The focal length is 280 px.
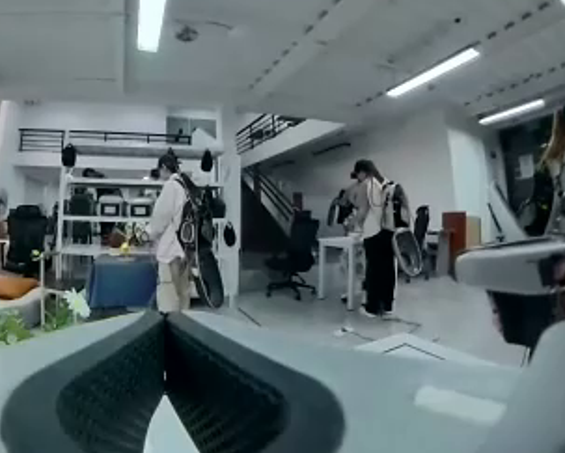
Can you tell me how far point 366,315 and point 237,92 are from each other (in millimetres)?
3261

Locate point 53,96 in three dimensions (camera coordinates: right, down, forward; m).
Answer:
(-2.849, -1.668, 2.523)

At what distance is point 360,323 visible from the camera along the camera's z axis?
9.772ft

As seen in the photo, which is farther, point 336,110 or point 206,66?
point 336,110

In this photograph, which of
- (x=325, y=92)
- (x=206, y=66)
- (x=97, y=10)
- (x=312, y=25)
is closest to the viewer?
(x=97, y=10)

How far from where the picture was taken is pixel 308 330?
2765 millimetres

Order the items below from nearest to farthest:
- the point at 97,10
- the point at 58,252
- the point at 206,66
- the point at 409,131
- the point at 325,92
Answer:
the point at 97,10, the point at 58,252, the point at 206,66, the point at 325,92, the point at 409,131

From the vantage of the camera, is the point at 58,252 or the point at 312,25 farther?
the point at 312,25

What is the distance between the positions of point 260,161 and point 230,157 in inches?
90.95

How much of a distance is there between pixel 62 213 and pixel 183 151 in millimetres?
1578

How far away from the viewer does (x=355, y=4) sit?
211.5 centimetres

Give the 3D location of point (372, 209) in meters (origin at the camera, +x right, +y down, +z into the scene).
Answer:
(0.943, -0.159, 3.160)

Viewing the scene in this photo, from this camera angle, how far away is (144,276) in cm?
207.0

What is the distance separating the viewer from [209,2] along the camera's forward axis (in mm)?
1932

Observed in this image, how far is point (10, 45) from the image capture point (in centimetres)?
158.5

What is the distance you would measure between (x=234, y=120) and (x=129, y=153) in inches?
62.20

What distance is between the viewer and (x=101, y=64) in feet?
8.03

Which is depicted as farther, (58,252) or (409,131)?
(409,131)

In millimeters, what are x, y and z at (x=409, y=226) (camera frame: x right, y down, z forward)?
(1322, 25, 3119)

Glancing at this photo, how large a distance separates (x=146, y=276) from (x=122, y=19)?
220.6 cm

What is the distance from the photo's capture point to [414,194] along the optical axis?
5407 mm

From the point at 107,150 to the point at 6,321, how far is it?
10.361 ft

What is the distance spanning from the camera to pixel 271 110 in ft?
13.46
